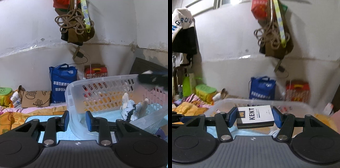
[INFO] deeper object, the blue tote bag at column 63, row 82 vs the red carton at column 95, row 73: The red carton
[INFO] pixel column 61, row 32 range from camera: 25.9 inches
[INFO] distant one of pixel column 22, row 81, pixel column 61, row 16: Pixel column 22, row 81
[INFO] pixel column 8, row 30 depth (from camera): 24.0 inches
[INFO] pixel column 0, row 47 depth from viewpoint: 24.9 inches
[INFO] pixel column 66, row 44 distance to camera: 34.4 inches
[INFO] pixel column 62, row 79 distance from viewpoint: 33.5 inches
